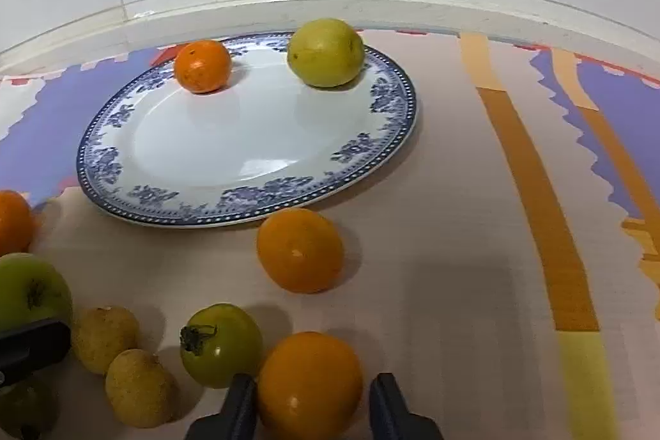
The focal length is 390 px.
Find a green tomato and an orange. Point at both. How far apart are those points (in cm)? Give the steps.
Green tomato: pixel (220, 341), depth ~ 11.8 cm
Orange: pixel (308, 382), depth ~ 10.6 cm
Difference across the image ~ 2.9 cm
Depth difference = 11.8 - 10.6 = 1.2 cm
Straight-line distance = sqrt(difference across the image**2 + depth difference**2) = sqrt(2.9**2 + 1.2**2) = 3.1 cm
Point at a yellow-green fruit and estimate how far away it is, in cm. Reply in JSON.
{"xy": [326, 50], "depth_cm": 20.9}
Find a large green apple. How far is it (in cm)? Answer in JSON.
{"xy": [18, 290], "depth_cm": 12.0}
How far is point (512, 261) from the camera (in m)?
0.157
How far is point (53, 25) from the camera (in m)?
0.284
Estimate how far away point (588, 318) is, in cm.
13.8
